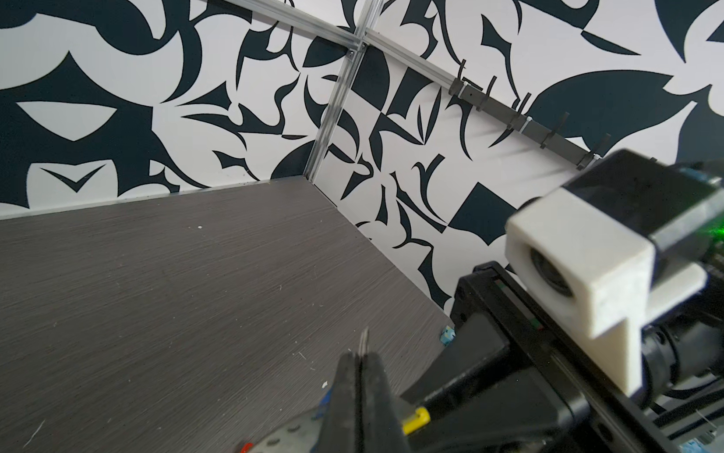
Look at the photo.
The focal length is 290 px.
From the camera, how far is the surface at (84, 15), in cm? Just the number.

40.2

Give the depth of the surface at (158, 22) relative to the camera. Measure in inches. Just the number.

18.4

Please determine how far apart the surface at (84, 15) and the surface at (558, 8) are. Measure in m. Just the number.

0.818

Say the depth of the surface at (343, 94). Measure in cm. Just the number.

87.5

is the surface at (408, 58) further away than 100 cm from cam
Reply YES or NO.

NO

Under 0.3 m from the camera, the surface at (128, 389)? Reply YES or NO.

NO

